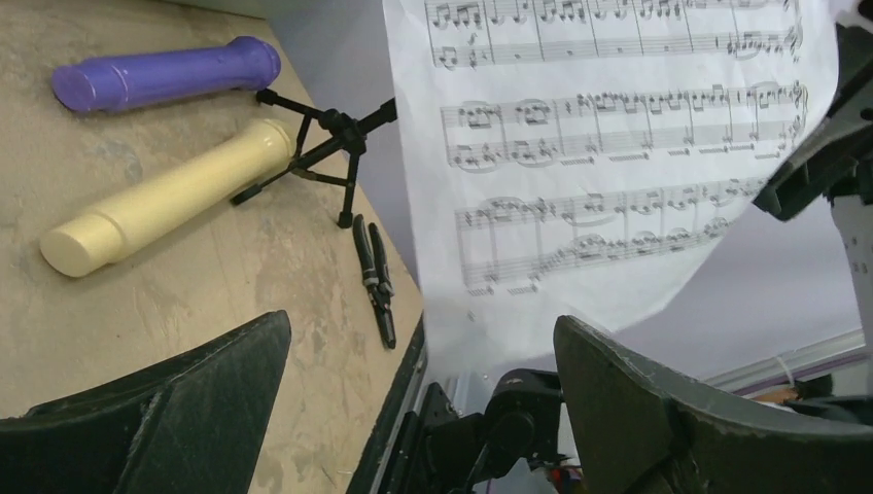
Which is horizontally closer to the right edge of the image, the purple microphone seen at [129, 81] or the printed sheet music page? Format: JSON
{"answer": "the printed sheet music page"}
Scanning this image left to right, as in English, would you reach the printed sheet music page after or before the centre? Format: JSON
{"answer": "after"}
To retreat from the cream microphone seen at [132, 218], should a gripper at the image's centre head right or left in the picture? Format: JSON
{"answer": "right"}
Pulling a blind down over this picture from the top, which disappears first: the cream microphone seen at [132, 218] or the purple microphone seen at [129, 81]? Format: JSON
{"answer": "the purple microphone"}
